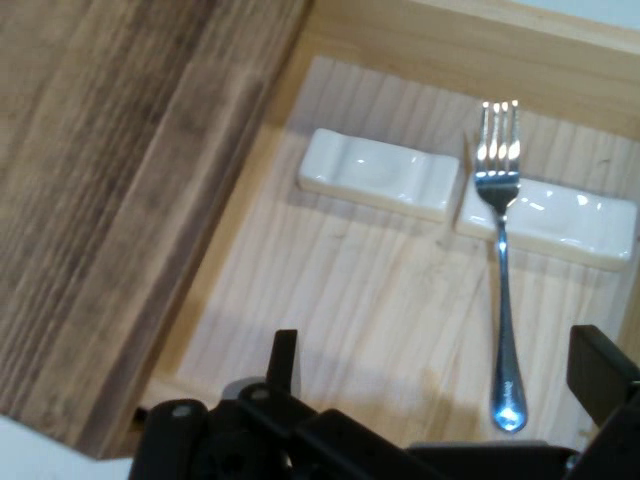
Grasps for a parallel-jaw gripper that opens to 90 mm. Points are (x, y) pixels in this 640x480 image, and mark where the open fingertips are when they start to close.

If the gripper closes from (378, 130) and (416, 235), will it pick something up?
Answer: Yes

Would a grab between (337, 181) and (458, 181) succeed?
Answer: No

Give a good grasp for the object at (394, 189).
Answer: [[364, 219], [390, 136]]

